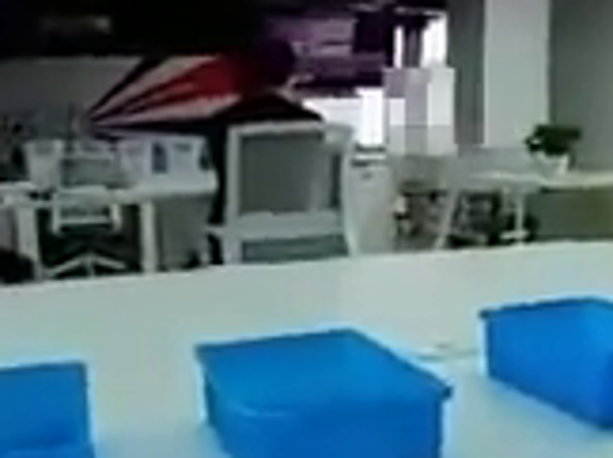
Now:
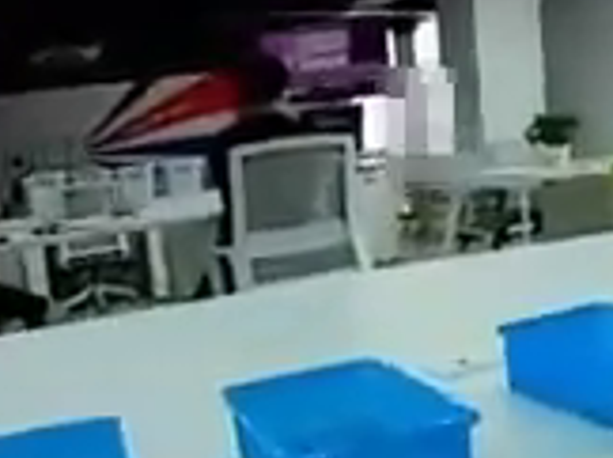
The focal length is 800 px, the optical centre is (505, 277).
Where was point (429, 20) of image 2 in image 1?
[439, 20]
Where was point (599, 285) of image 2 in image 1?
[588, 281]
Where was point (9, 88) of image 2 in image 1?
[16, 53]
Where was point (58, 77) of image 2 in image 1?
[66, 46]
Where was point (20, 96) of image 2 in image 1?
[27, 62]
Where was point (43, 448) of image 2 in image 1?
[4, 388]
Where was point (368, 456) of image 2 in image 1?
[337, 420]
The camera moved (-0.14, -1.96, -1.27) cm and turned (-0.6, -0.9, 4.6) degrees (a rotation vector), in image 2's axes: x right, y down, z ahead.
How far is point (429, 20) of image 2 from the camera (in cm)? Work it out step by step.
Same point in image 1: (439, 20)
Lens distortion: too large to triangulate
Depth by eye: about 527.7 cm
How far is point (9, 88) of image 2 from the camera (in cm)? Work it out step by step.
Same point in image 1: (16, 53)
Lens distortion: too large to triangulate
Depth by eye: about 407.1 cm
